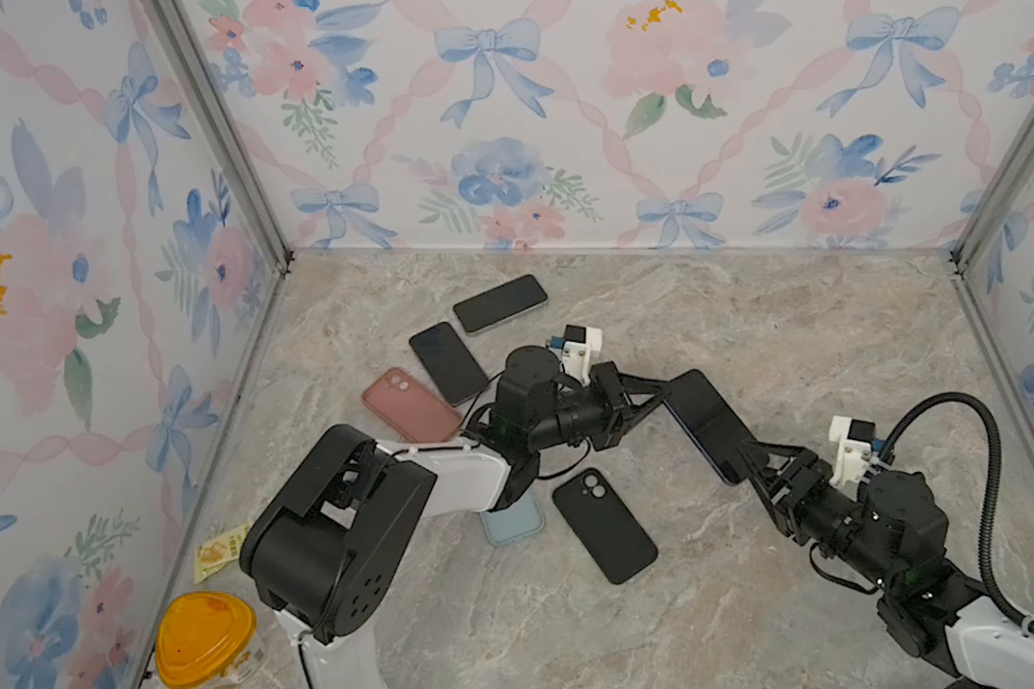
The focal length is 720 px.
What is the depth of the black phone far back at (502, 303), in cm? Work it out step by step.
Physical size ≈ 14.8 cm
Edge pixels: (460, 320), (544, 286)
Size in the image = √((544 - 460)² + (320 - 286)²) = 91 px
Depth = focal length × physical size / size in the image = 720 × 14.8 / 91 = 117.1 cm
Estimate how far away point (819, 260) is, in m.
1.241
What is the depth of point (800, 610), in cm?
86.4
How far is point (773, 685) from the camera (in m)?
0.810
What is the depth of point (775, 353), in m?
1.107
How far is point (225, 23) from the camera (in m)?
0.948
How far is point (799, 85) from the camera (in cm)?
102.8
